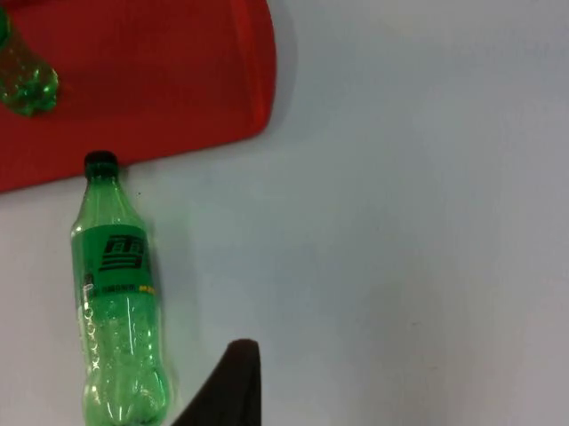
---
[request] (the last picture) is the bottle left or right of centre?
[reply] left
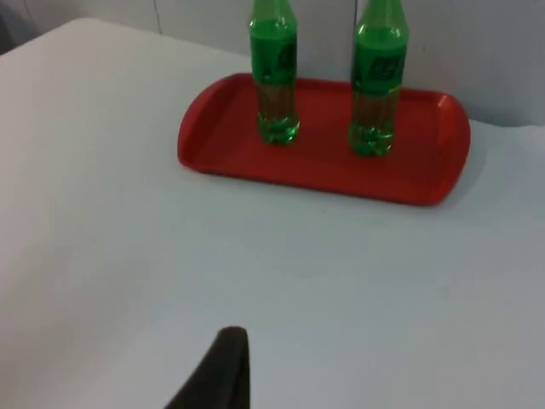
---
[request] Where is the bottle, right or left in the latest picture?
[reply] right
